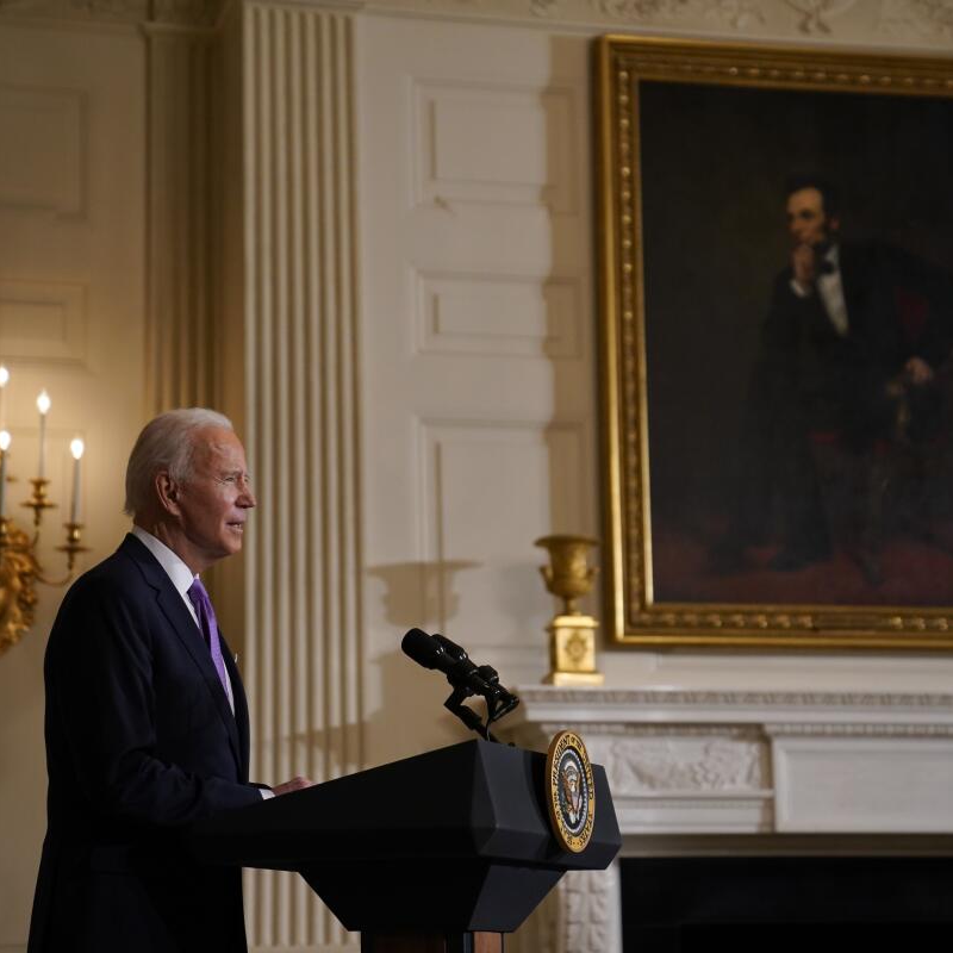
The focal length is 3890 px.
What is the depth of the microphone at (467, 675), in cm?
557.0
